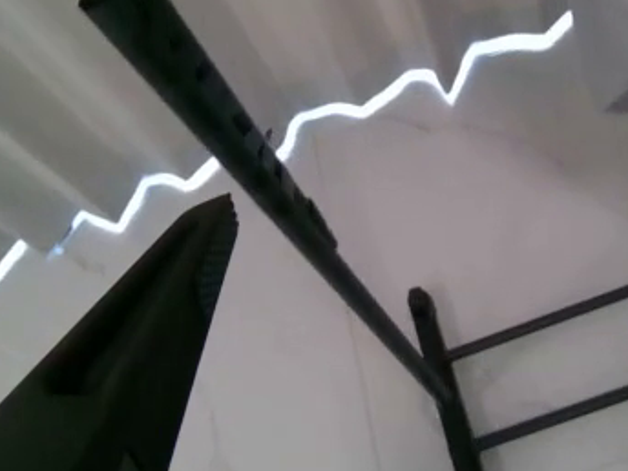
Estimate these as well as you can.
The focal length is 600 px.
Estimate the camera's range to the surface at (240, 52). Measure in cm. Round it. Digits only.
117
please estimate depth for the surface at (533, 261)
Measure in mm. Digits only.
936
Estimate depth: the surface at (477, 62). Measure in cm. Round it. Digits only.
122
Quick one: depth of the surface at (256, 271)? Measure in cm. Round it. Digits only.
118
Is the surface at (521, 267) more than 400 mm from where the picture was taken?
Yes.
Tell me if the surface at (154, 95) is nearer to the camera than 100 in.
Yes.
